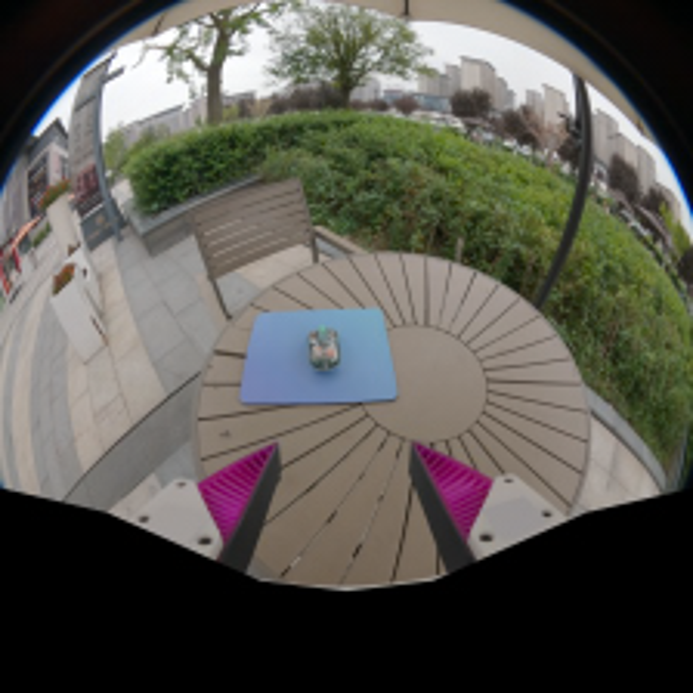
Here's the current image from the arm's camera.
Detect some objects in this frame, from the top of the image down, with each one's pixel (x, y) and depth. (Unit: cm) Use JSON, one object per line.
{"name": "brown wooden chair", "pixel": [255, 221], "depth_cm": 93.4}
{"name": "blue mat", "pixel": [276, 372], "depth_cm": 45.9}

